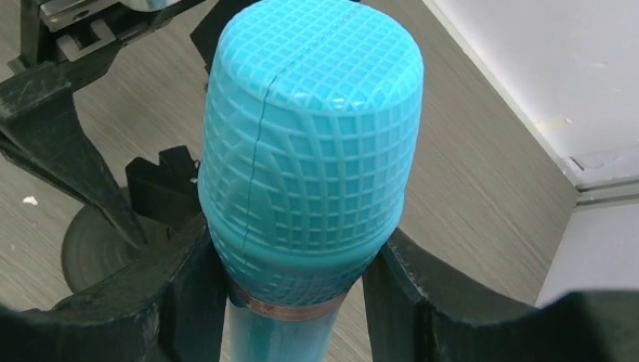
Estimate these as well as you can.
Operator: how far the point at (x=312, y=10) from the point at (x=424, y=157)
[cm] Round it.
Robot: Roughly 50 cm
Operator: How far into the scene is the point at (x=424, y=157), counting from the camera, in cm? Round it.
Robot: Roughly 58 cm
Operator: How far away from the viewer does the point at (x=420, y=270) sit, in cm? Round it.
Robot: Roughly 9 cm
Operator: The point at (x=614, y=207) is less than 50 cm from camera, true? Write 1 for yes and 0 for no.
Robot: 0
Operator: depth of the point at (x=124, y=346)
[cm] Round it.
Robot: Roughly 6 cm
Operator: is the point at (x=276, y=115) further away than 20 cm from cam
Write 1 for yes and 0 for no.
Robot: 0
